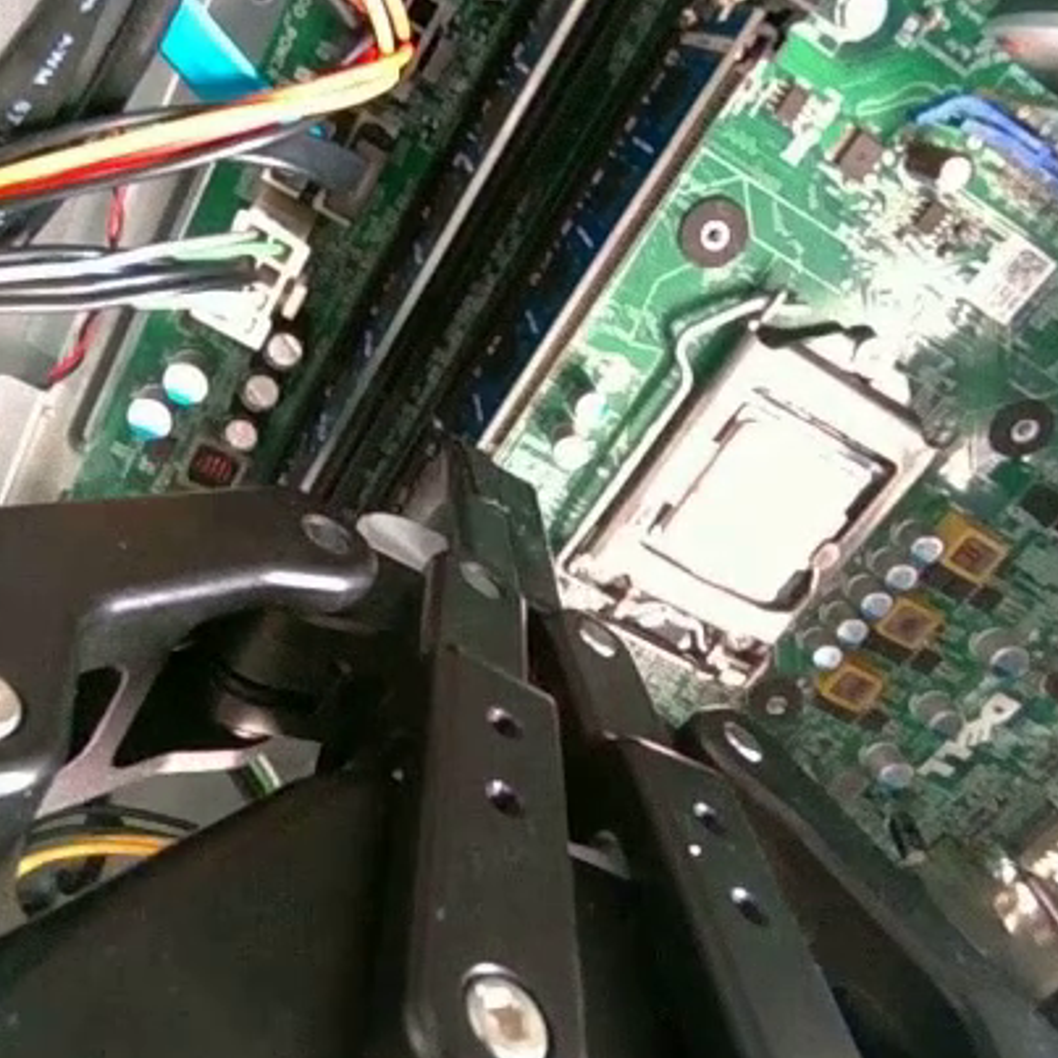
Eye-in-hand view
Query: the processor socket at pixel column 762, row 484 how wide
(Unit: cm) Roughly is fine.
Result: Best guess: 6 centimeters.
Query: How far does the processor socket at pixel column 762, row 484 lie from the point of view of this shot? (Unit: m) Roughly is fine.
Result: About 0.20 meters.
